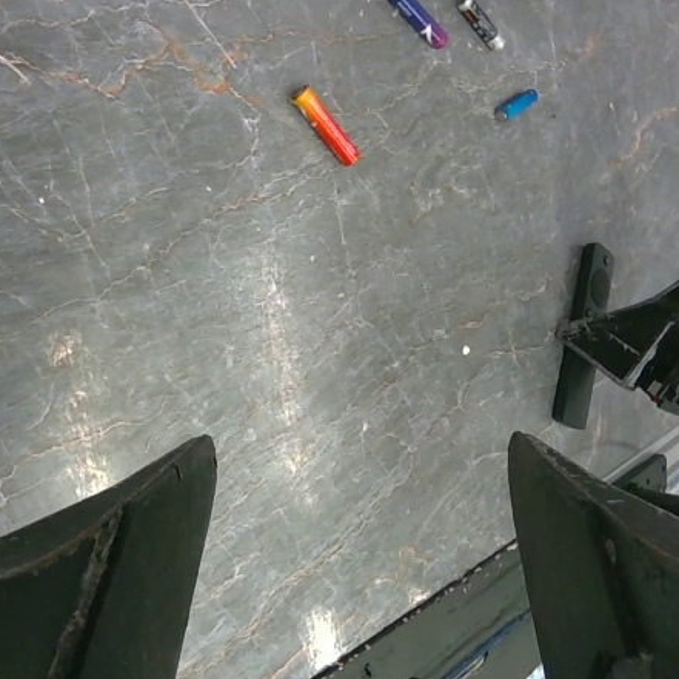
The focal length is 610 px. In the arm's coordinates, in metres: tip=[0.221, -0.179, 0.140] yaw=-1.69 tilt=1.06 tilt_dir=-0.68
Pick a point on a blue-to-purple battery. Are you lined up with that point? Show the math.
Blue-to-purple battery: pixel (521, 103)
Going straight down, the gripper lands at: (137, 408)
Offset right in the image ≈ 0.260 m
Offset up in the image ≈ 0.189 m
Image right, in the arm's axes = (cos(yaw), sin(yaw)) = (cos(-1.69), sin(-1.69)) = (-0.119, -0.993)
Image up, in the arm's axes = (-sin(yaw), cos(yaw)) = (0.993, -0.119)
Move = offset right × image right + offset up × image up = 0.260 × (-0.119, -0.993) + 0.189 × (0.993, -0.119) = (0.157, -0.281) m
Target = tip + move = (0.221, -0.179) + (0.157, -0.281) = (0.378, -0.460) m
Distance to move = √(0.157² + (-0.281)²) = 0.322 m
Lined up (within 0.02 m)? 0.322 ≥ 0.02, so no
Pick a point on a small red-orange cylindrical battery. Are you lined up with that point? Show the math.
Small red-orange cylindrical battery: pixel (308, 103)
Going straight down, the gripper lands at: (137, 408)
Offset right in the image ≈ 0.079 m
Offset up in the image ≈ 0.140 m
Image right, in the arm's axes = (cos(yaw), sin(yaw)) = (cos(-1.69), sin(-1.69)) = (-0.119, -0.993)
Image up, in the arm's axes = (-sin(yaw), cos(yaw)) = (0.993, -0.119)
Move = offset right × image right + offset up × image up = 0.079 × (-0.119, -0.993) + 0.140 × (0.993, -0.119) = (0.130, -0.095) m
Target = tip + move = (0.221, -0.179) + (0.130, -0.095) = (0.351, -0.274) m
Distance to move = √(0.130² + (-0.095)²) = 0.161 m
Lined up (within 0.02 m)? 0.161 ≥ 0.02, so no
